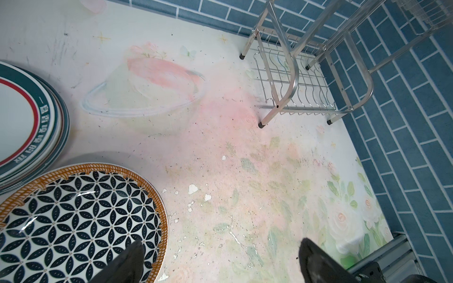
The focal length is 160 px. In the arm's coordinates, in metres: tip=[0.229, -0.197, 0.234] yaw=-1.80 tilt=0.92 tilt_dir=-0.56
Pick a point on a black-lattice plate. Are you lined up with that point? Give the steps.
Black-lattice plate: pixel (73, 215)
Spot straight below the gripper: (172, 227)
Offset right in the image ≈ -0.143 m
Offset up in the image ≈ 0.018 m
Image right, in the arm's axes = (cos(yaw), sin(yaw)) = (cos(-1.80), sin(-1.80)) = (-0.227, -0.974)
Image up, in the arm's axes = (-sin(yaw), cos(yaw)) = (0.974, -0.227)
Move = offset right * image right + offset up * image up = -0.143 * (-0.227, -0.974) + 0.018 * (0.974, -0.227) = (0.050, 0.135) m
Target = tip + move = (0.229, -0.197) + (0.050, 0.135) = (0.279, -0.062) m
Distance to move = sqrt(0.050^2 + 0.135^2) = 0.144 m
Lined up (within 0.02 m)? 0.144 >= 0.02, so no
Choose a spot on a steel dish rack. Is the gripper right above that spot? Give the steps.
Steel dish rack: pixel (292, 81)
Spot straight below the gripper: (172, 227)
Offset right in the image ≈ 0.186 m
Offset up in the image ≈ 0.254 m
Image right, in the arm's axes = (cos(yaw), sin(yaw)) = (cos(-1.80), sin(-1.80)) = (-0.227, -0.974)
Image up, in the arm's axes = (-sin(yaw), cos(yaw)) = (0.974, -0.227)
Move = offset right * image right + offset up * image up = 0.186 * (-0.227, -0.974) + 0.254 * (0.974, -0.227) = (0.205, -0.239) m
Target = tip + move = (0.229, -0.197) + (0.205, -0.239) = (0.434, -0.436) m
Distance to move = sqrt(0.205^2 + (-0.239)^2) = 0.315 m
Lined up (within 0.02 m)? 0.315 >= 0.02, so no
